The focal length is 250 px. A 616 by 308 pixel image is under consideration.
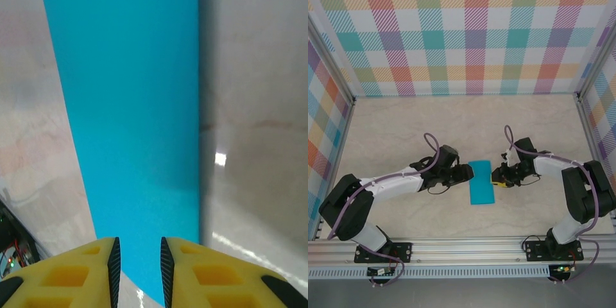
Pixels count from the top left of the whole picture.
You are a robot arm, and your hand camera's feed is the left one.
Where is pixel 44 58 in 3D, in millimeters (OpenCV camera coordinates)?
(-72, -62, 160)

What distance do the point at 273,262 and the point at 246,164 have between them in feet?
0.133

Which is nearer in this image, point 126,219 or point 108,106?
point 108,106

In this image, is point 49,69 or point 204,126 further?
point 49,69

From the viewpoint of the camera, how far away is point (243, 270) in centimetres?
6.6

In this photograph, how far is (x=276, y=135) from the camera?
8.0cm

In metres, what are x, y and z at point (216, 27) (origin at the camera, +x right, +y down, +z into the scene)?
(0.020, -0.040, 0.080)

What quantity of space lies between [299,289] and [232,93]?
0.245 ft

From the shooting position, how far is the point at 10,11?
6.67 inches

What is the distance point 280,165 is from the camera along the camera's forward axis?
83 mm

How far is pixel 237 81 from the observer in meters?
0.082

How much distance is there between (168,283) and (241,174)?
45mm

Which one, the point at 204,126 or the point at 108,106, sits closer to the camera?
the point at 204,126

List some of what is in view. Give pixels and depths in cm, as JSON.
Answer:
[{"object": "paper", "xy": [133, 115], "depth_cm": 12.0}]

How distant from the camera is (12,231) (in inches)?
17.55

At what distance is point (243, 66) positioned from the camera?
3.11 inches

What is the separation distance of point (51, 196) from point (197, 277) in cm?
21.7

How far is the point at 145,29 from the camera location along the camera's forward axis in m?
0.097
